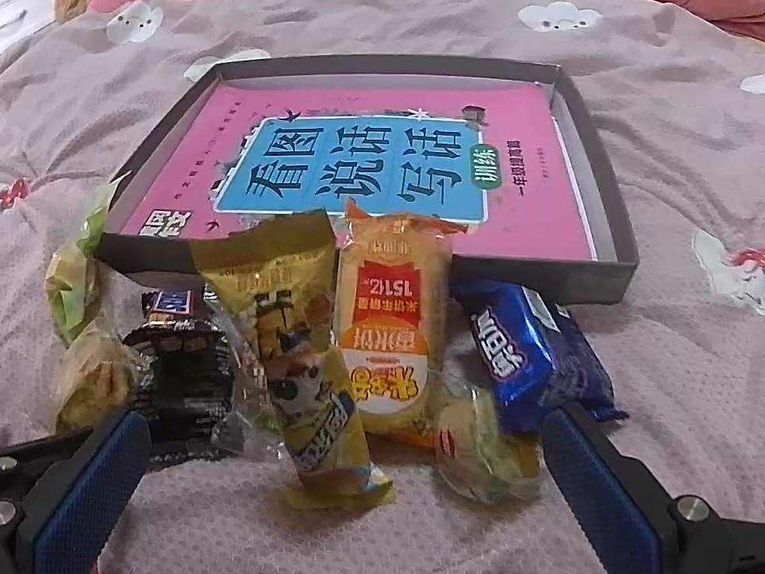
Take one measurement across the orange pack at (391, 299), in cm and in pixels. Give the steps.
Physical size ~ 8.4 cm
Edges: (384, 435), (396, 218)
Apparent size = sqrt((396 - 384)**2 + (435 - 218)**2) = 217 px
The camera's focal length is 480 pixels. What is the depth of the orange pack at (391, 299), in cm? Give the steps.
Distance = focal length * physical size / apparent size = 480 * 8.4 / 217 = 18.6 cm
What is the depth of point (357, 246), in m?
0.188
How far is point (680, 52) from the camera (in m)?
0.398
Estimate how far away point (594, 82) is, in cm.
35.4
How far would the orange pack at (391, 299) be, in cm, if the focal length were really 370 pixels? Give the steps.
Distance = focal length * physical size / apparent size = 370 * 8.4 / 217 = 14.3 cm
